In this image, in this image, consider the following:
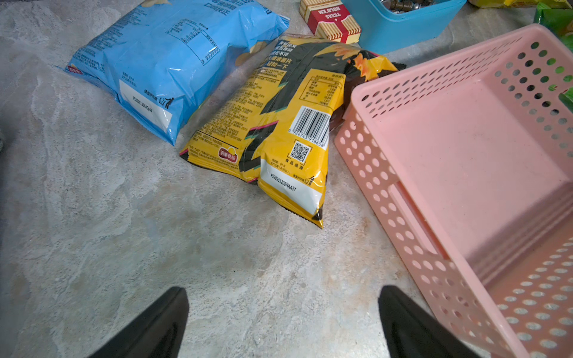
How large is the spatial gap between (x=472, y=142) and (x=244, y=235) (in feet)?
1.162

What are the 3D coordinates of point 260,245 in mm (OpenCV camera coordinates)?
(-24, 63, 217)

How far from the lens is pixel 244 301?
19.8 cm

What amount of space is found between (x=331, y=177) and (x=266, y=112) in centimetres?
11.2

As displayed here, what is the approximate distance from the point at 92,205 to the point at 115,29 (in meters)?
0.174

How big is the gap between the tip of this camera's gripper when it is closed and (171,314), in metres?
0.048

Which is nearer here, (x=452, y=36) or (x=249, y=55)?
(x=249, y=55)

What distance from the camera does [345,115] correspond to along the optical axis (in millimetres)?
217

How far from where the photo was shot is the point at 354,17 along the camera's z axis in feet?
1.076

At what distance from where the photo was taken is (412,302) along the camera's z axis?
80 millimetres

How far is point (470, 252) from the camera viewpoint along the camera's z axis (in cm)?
24.5

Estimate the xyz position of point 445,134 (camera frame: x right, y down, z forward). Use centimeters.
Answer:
(24.2, -6.6, 29.8)

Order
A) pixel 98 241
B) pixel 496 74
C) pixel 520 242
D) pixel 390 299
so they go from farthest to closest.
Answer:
1. pixel 496 74
2. pixel 520 242
3. pixel 98 241
4. pixel 390 299

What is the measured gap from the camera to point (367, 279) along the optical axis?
0.219 meters

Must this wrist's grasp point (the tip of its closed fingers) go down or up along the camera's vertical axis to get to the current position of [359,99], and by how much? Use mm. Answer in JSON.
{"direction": "up", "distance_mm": 124}

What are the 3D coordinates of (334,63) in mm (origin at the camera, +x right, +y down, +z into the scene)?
(51, -109, 197)

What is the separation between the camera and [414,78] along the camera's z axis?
0.223 m

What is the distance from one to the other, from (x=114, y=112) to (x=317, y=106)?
0.244m

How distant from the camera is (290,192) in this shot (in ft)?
0.589

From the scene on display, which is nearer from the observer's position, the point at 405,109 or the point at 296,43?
the point at 296,43

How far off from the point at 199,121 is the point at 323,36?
228mm

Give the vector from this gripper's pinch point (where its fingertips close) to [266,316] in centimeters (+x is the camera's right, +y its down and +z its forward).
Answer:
(-1.6, 7.2, 10.1)

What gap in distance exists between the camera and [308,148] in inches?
6.78

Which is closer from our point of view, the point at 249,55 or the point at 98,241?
the point at 98,241

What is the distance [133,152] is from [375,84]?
271 mm

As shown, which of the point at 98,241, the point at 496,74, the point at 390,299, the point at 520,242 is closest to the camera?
the point at 390,299

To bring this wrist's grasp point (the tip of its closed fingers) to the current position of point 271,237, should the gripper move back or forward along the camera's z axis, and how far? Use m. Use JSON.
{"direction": "forward", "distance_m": 0.125}
